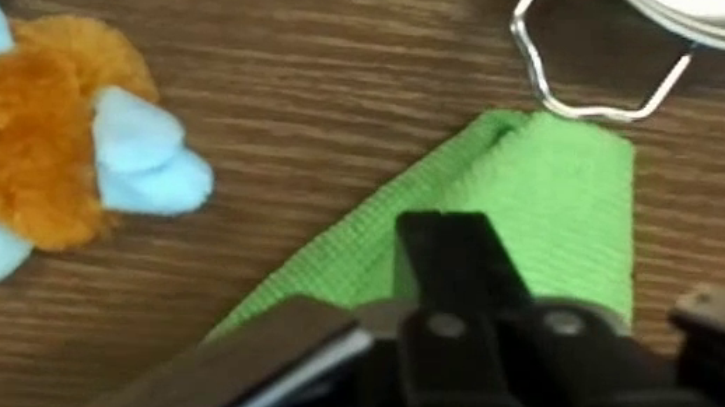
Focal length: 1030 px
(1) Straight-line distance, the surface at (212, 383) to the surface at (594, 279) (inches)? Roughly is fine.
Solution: About 4 in.
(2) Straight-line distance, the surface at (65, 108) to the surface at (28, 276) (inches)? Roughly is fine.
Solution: About 2 in.
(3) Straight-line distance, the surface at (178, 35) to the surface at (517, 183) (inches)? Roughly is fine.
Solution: About 3 in.
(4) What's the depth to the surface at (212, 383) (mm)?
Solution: About 113 mm.
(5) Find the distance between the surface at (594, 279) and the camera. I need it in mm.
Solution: About 208 mm.
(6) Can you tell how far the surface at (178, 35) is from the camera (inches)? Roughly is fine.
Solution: About 9 in.
